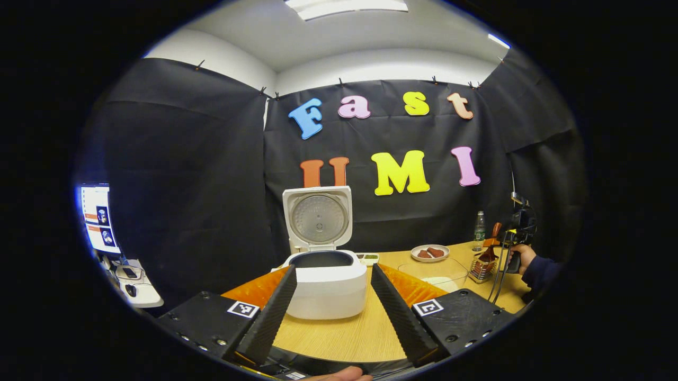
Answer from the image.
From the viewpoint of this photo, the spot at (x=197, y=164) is 67.3 centimetres away.
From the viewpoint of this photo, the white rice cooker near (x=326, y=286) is 30.3 centimetres away.
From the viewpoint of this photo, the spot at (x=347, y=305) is 31.2 centimetres away.
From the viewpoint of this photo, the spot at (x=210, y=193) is 74.0 centimetres away.
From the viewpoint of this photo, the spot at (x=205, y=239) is 67.4 centimetres away.
